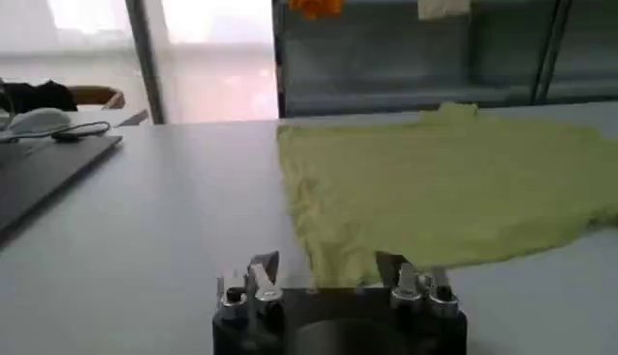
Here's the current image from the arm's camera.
Please report the distance between the lens and the spot at pixel (339, 37). Answer in a sentence.
=> It's 1.462 m away.
what depth is the spot at pixel (246, 144) at
Tell me briefly.
=> 0.528 m.
Say whether the spot at pixel (493, 337) is located less than 0.36 m from the camera that shot this. (Y/N)
=> Y.
Let me know the depth of the spot at pixel (341, 105). Tell me briefly.
=> Maybe 1.212 m.
